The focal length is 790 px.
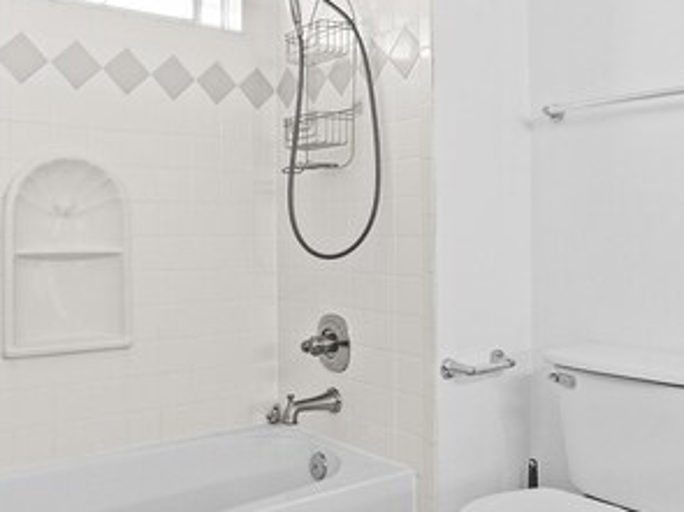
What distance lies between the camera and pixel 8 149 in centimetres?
231

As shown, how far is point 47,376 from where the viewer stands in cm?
240

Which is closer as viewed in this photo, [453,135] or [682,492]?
[682,492]

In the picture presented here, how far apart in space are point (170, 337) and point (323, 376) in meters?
0.52

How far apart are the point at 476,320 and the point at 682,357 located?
0.57m

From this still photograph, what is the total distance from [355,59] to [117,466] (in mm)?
1451

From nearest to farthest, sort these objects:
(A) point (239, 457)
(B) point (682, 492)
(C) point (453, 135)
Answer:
(B) point (682, 492), (C) point (453, 135), (A) point (239, 457)

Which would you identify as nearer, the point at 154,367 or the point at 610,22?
the point at 610,22

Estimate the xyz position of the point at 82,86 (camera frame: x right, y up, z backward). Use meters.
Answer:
(-0.78, 0.51, -2.42)

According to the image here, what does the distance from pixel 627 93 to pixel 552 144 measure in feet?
0.94

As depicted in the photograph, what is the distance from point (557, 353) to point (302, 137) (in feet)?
3.74

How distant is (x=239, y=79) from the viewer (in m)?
2.73

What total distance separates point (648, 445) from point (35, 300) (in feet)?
5.77

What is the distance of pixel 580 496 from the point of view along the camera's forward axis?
6.12 feet

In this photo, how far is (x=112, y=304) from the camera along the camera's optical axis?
2518 mm

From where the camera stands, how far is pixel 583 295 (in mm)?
2201

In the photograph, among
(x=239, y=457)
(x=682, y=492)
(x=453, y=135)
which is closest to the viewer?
(x=682, y=492)

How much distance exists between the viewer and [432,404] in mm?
2176

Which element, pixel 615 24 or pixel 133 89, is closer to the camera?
pixel 615 24

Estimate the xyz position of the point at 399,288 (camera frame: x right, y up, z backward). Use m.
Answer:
(0.17, -0.09, -2.28)

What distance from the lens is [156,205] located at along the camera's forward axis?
256cm

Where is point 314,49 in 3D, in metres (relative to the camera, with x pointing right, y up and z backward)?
(-0.09, 0.68, -2.60)

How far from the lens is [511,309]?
2326 millimetres
